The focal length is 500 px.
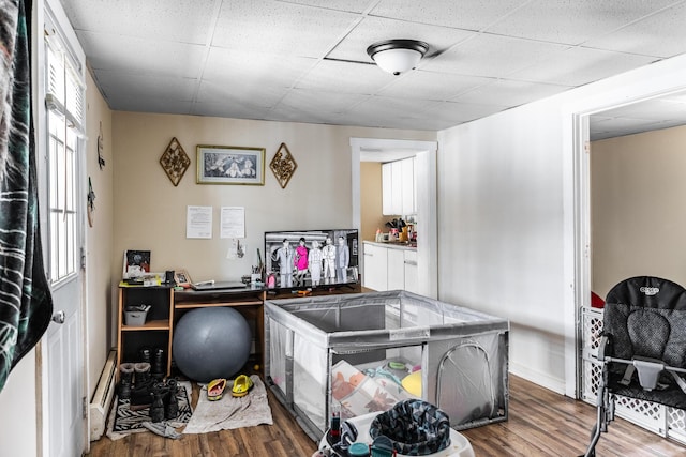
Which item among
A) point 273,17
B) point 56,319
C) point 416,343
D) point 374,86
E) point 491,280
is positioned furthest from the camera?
point 491,280

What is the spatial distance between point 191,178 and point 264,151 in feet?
2.32

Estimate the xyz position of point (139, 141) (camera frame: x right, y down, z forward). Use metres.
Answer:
(-1.77, -0.76, 4.38)

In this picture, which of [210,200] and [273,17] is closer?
[273,17]

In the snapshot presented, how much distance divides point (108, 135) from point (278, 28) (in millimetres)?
2272

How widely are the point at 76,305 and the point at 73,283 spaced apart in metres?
0.17

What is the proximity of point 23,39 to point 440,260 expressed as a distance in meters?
4.50

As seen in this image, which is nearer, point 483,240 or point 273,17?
point 273,17

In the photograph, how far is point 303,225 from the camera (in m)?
4.88

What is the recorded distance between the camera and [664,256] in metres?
5.01

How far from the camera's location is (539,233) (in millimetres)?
4008

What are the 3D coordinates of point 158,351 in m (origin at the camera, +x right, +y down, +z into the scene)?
(-1.55, 1.03, 4.20)

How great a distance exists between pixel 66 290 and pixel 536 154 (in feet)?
11.2

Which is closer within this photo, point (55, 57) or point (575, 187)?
point (55, 57)

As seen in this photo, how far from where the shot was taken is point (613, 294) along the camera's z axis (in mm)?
2871

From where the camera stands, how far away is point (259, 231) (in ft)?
15.5

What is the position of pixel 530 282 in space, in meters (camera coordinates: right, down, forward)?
(1.53, 0.44, 4.11)

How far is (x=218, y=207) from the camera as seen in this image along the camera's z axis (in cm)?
460

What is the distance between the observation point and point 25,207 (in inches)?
48.6

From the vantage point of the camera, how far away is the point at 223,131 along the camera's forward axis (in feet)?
15.1

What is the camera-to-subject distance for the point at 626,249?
210 inches

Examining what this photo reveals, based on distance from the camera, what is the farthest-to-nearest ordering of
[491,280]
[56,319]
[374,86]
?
[491,280] → [374,86] → [56,319]

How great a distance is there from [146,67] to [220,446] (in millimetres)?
2334
